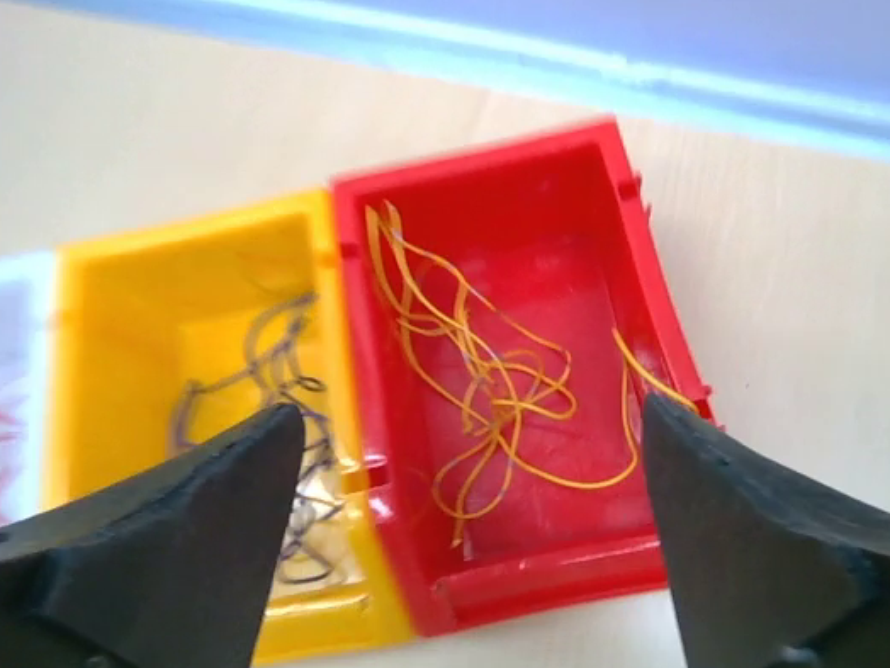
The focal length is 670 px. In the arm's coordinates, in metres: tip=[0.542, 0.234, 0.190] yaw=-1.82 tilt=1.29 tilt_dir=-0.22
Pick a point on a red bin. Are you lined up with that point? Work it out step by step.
Red bin: pixel (518, 575)
Going straight down, the gripper lands at: (525, 515)
Offset right in the picture ≈ 0.001 m
Offset up in the picture ≈ -0.027 m
Picture right, in the arm's axes = (cos(yaw), sin(yaw)) = (cos(-1.82), sin(-1.82)) = (-0.247, -0.969)
Picture up, in the arm's axes = (-sin(yaw), cos(yaw)) = (0.969, -0.247)
Move = offset right * picture right + offset up * picture up = 0.001 * (-0.247, -0.969) + (-0.027) * (0.969, -0.247) = (-0.026, 0.006) m
Goal = tip + move = (0.542, 0.234) + (-0.026, 0.006) = (0.516, 0.240) m
Distance to move = sqrt((-0.026)^2 + 0.006^2) = 0.027 m
Lined up (within 0.02 m)? 0.027 >= 0.02, so no
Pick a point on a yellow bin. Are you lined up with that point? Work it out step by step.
Yellow bin: pixel (119, 315)
Going straight down, the gripper lands at: (525, 515)
Offset right in the picture ≈ -0.174 m
Offset up in the picture ≈ 0.083 m
Picture right, in the arm's axes = (cos(yaw), sin(yaw)) = (cos(-1.82), sin(-1.82)) = (-0.247, -0.969)
Picture up, in the arm's axes = (-sin(yaw), cos(yaw)) = (0.969, -0.247)
Move = offset right * picture right + offset up * picture up = -0.174 * (-0.247, -0.969) + 0.083 * (0.969, -0.247) = (0.123, 0.148) m
Goal = tip + move = (0.542, 0.234) + (0.123, 0.148) = (0.665, 0.382) m
Distance to move = sqrt(0.123^2 + 0.148^2) = 0.192 m
Lined up (within 0.02 m)? 0.192 >= 0.02, so no
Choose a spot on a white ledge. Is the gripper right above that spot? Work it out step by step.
White ledge: pixel (510, 60)
Going straight down, the gripper lands at: (525, 515)
Offset right in the picture ≈ -0.001 m
Offset up in the picture ≈ 0.251 m
Picture right, in the arm's axes = (cos(yaw), sin(yaw)) = (cos(-1.82), sin(-1.82)) = (-0.247, -0.969)
Picture up, in the arm's axes = (-sin(yaw), cos(yaw)) = (0.969, -0.247)
Move = offset right * picture right + offset up * picture up = -0.001 * (-0.247, -0.969) + 0.251 * (0.969, -0.247) = (0.243, -0.061) m
Goal = tip + move = (0.542, 0.234) + (0.243, -0.061) = (0.785, 0.173) m
Distance to move = sqrt(0.243^2 + (-0.061)^2) = 0.251 m
Lined up (within 0.02 m)? 0.251 >= 0.02, so no
